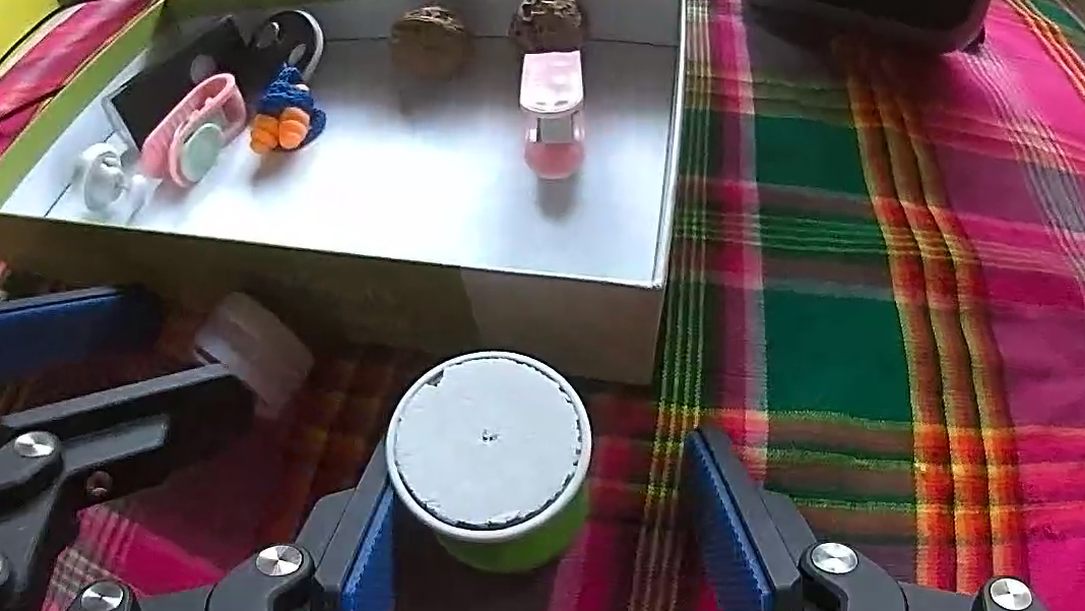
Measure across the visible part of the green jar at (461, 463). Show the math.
Physical size ≈ 3.3 cm
Opposite edges: (388, 463), (590, 463)
Size in the image = 590 - 388 = 202 px
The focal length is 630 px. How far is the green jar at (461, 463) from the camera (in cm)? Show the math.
Distance from the camera = focal length × physical size / size in the image = 630 × 3.3 / 202 = 10.3 cm
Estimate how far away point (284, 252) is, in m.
0.123
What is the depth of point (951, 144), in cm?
18.4
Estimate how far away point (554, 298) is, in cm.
11.9
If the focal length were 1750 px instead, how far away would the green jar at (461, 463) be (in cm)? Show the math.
Distance from the camera = focal length × physical size / size in the image = 1750 × 3.3 / 202 = 28.6 cm
